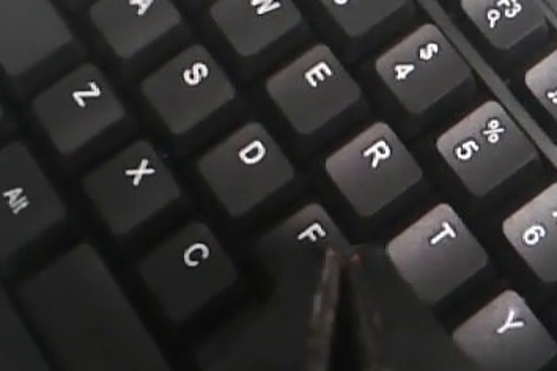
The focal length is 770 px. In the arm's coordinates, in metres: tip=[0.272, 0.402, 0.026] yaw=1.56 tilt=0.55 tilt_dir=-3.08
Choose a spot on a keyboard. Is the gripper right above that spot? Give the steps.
Keyboard: at (230, 27)
Going straight down, the gripper lands at: (340, 334)
Gap right in the picture ≈ -0.022 m
Gap up in the picture ≈ 0.057 m
Picture right, in the arm's axes = (cos(yaw), sin(yaw)) = (cos(1.56), sin(1.56)) = (0.011, 1.000)
Picture up, in the arm's axes = (-sin(yaw), cos(yaw)) = (-1.000, 0.011)
Move = gap right × picture right + gap up × picture up = -0.022 × (0.011, 1.000) + 0.057 × (-1.000, 0.011) = (-0.057, -0.021) m
New position = tip + move = (0.272, 0.402) + (-0.057, -0.021) = (0.215, 0.381) m
Length of the move = √((-0.057)² + (-0.021)²) = 0.061 m
Lined up (within 0.02 m)? 0.061 ≥ 0.02, so no
